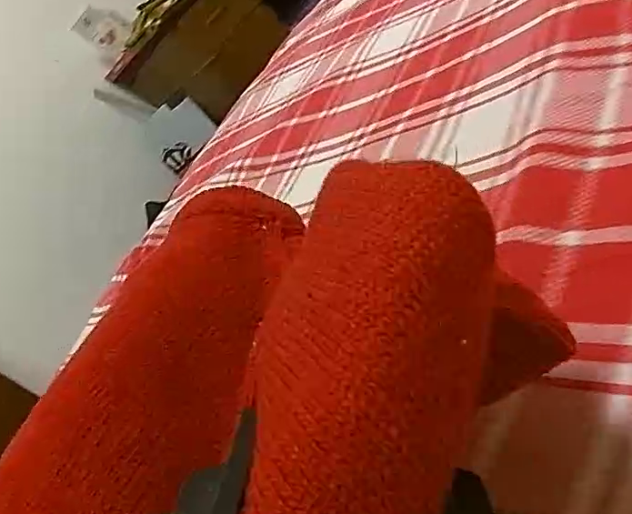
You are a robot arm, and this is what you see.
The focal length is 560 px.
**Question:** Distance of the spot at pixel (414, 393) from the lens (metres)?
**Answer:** That's 0.083 m.

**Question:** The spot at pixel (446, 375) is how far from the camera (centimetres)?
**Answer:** I'd estimate 8.7 cm.

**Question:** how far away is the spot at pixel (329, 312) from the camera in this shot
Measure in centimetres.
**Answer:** It's 9.3 cm away.

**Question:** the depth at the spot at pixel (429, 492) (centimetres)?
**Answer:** Looks like 7.9 cm.

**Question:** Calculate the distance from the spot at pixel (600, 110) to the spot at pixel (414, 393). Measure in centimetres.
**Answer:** Straight line: 19.1 cm.

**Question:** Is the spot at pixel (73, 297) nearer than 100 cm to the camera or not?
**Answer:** No.

